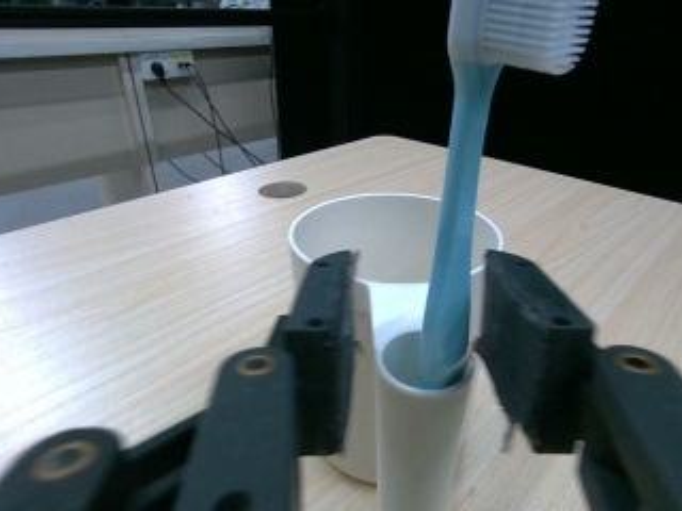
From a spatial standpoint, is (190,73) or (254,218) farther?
(190,73)

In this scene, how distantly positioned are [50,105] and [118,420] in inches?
55.19

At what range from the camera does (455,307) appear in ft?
0.263

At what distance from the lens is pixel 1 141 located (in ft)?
4.269

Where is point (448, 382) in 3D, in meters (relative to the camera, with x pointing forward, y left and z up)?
(0.084, -0.020, -0.023)

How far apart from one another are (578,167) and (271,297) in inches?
30.04

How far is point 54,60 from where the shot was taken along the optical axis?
4.268 feet

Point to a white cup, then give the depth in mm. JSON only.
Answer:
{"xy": [391, 228], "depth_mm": 201}

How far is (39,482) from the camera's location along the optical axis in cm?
5.6

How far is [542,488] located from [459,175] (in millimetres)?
161

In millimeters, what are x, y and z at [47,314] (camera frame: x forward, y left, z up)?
(296, 177, -36)

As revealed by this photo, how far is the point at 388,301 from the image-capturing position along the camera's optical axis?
106mm

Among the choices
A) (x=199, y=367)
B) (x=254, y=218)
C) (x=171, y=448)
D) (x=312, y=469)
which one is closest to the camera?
(x=171, y=448)

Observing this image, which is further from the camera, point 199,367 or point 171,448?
point 199,367

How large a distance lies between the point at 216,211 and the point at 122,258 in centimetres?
9.9

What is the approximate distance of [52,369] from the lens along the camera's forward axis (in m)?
0.252

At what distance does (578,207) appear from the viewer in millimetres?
424

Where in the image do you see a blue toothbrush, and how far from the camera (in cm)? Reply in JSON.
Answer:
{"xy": [459, 213], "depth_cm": 7.6}

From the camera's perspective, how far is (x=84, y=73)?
4.443 feet

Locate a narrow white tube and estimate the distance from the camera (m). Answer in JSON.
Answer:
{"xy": [416, 437], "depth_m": 0.086}
